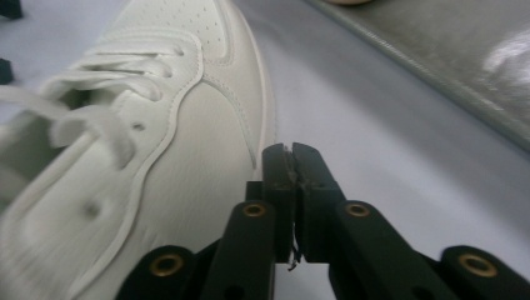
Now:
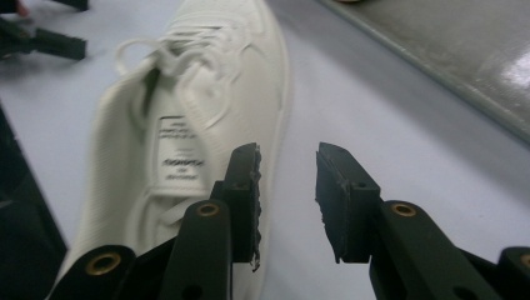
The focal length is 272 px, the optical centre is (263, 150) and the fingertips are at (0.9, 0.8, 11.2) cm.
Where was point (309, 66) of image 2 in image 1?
[297, 91]
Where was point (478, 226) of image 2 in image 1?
out of view
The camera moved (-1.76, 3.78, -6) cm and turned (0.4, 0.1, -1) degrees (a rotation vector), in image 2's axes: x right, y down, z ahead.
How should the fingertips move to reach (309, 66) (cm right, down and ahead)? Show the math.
Match in image 1: (297, 91)
Lens distortion: small
With the camera's turn undone = (297, 91) rotated by (-0.4, -0.1, 1) degrees = (297, 94)
Parallax in y = 94 - 66 = 28 px
Pixels from centre = 94 - 150 = -56 px
Depth = (focal length * move down - pixels from centre * move ahead) / parallax = (272 * 3.78 - (-56) * (-6)) / 28 = (1028.16 - 336) / 28 = 692.16 / 28 = 24.7 cm
Right of the camera = (x - centre x) * depth / focal length = (309 - 263) * 24.7 / 272 = 4.2 cm
Down from the camera = (y - centre y) * depth / focal length = (66 - 150) * 24.7 / 272 = -7.6 cm
From the fingertips = (right, down, depth) - fingertips = (4.2, -7.6, 24.7) - (0.9, 0.8, 11.2) = (3.3, -8.4, 13.5) cm
Between the fingers? no
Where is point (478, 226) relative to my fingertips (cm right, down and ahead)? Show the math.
Match in image 1: out of view, so can't triangulate
Estimated depth: about 17.9 cm
Right of the camera: about 14.3 cm
Down from the camera: about 5.1 cm
From the fingertips = (right, down, depth) - fingertips = (14.3, 5.1, 17.9) - (0.9, 0.8, 11.2) = (13.4, 4.3, 6.7) cm
Between the fingers? no
